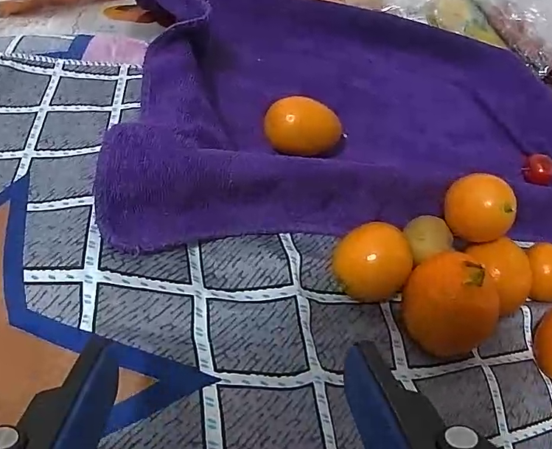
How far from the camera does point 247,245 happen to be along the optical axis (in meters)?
0.195

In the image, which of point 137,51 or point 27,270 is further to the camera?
point 137,51

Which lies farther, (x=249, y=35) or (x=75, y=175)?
(x=249, y=35)

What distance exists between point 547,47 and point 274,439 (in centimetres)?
48.0

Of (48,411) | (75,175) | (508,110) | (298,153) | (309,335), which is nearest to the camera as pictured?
(48,411)

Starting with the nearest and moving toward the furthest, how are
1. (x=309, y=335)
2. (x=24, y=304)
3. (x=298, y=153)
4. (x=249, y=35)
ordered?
(x=24, y=304), (x=309, y=335), (x=298, y=153), (x=249, y=35)

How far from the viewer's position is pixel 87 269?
0.528ft

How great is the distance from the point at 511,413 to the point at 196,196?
6.63 inches

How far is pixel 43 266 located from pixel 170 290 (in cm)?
5.1

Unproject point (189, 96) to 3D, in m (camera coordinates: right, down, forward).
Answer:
(-0.040, -0.060, 0.204)

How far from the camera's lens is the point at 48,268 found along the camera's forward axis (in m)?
0.157

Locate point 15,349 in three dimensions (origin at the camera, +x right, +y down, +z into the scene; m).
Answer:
(-0.091, 0.044, 0.137)

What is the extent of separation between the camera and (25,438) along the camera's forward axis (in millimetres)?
69

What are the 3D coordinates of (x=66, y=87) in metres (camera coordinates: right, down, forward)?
(-0.124, -0.084, 0.244)

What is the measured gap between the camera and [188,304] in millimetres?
169

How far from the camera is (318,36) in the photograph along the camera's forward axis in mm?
343

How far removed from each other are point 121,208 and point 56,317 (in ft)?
0.162

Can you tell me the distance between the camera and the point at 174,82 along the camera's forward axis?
20.8 centimetres

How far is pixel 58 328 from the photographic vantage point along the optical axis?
146mm

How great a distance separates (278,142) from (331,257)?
6.6 cm

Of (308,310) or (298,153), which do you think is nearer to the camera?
(308,310)

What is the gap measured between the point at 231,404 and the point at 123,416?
0.119ft

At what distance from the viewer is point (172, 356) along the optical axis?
150 millimetres
